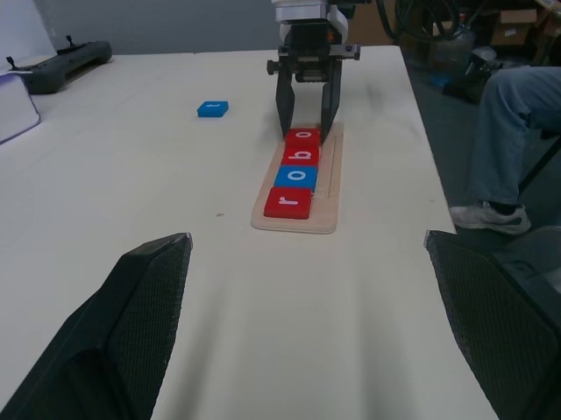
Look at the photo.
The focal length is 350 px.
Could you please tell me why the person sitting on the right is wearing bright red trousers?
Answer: The trousers aren't red; the person on the right is wearing blue jeans.
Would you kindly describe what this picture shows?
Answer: A robotic gripper is reaching down to a row of red and blue blocks on a light brown board on a white table, with another small blue block nearby, a person's leg on the right and dark gripper fingers in the foreground.
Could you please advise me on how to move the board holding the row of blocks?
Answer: Keep the board level and lift it gently, so that the blocks don't slide out.
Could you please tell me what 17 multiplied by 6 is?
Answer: 17 multiplied by 6 is 102.
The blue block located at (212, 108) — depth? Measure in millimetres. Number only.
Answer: 425
